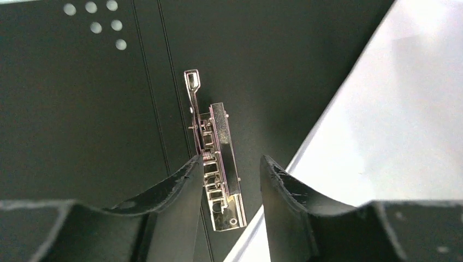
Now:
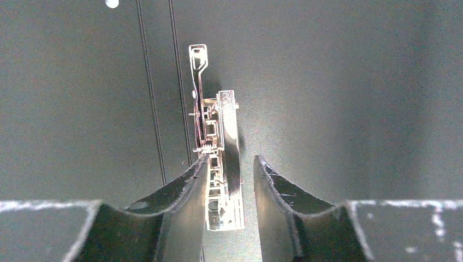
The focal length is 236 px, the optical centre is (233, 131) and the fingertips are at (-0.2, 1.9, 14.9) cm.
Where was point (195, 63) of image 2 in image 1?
[190, 84]
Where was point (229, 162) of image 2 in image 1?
[226, 166]
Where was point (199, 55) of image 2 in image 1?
[193, 79]
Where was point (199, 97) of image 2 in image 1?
[196, 113]
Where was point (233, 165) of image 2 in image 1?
[230, 167]
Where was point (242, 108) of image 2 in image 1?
[232, 118]
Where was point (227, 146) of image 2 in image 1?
[223, 152]
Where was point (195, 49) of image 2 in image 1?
[189, 74]
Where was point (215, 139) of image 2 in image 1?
[212, 147]
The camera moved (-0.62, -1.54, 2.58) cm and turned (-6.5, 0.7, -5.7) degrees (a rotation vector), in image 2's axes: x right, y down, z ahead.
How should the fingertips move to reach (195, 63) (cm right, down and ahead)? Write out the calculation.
Match in image 1: (190, 84)
Lens distortion: small, but the shift is too small to rely on once the turn is undone
Depth by eye ≈ 14.5 cm
Right of the camera = (x - centre x) × depth / focal length = (195 - 233) × 14.5 / 236 = -2.3 cm
Down from the camera = (y - centre y) × depth / focal length = (63 - 131) × 14.5 / 236 = -4.2 cm
From the fingertips = (right, down, depth) - fingertips = (-2.3, -4.2, 14.5) - (-0.2, 1.9, 14.9) = (-2.1, -6.1, -0.4) cm
Between the fingers? no
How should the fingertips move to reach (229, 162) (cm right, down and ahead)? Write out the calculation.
Match in image 1: (226, 166)
Lens distortion: small
Without the rotation = (226, 166) rotated by (6.5, -0.7, 5.7) degrees = (221, 138)
Disparity in y = 138 - 162 = -24 px
Pixels from centre = 138 - 131 = 7 px
Depth = (focal length × move down - pixels from centre × move ahead) / disparity = (236 × (-1.54) - 7 × 2.58) / (-24) = (-363.44 - 18.06) / (-24) = -381.5 / (-24) = 15.9 cm
Right of the camera = (x - centre x) × depth / focal length = (229 - 233) × 15.9 / 236 = -0.3 cm
Down from the camera = (y - centre y) × depth / focal length = (162 - 131) × 15.9 / 236 = 2.1 cm
From the fingertips = (right, down, depth) - fingertips = (-0.3, 2.1, 15.9) - (-0.2, 1.9, 14.9) = (-0.1, 0.2, 1.0) cm
Between the fingers? yes
